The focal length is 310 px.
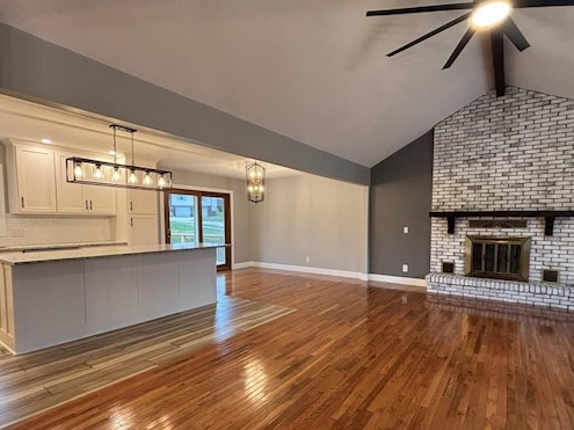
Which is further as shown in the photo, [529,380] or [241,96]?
[241,96]

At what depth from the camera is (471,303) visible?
15.6 feet

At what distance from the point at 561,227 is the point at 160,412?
19.5ft

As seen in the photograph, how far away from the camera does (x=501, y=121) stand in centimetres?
523

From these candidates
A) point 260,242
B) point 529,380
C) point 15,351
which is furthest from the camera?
point 260,242

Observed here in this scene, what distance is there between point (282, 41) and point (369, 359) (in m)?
3.04

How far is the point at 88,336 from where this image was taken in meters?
3.67

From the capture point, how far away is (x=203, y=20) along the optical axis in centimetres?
254

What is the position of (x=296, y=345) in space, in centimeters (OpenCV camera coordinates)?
(12, 142, 328)

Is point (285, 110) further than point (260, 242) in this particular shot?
No

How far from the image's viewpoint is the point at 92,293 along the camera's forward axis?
374cm

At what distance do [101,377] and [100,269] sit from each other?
1.41 meters

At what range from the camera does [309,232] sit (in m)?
7.96

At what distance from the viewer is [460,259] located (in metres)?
5.47

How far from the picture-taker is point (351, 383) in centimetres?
247

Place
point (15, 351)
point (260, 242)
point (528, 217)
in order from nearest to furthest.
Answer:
point (15, 351)
point (528, 217)
point (260, 242)

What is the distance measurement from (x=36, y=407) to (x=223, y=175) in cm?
634

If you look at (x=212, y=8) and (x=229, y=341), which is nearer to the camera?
(x=212, y=8)

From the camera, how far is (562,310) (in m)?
4.20

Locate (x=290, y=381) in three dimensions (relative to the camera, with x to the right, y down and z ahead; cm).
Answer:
(4, 141, 254)

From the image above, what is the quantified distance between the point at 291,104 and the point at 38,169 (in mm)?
4047

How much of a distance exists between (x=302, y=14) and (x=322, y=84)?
955 millimetres

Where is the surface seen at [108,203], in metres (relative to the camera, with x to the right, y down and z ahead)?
(-3.09, -0.16, 5.95)
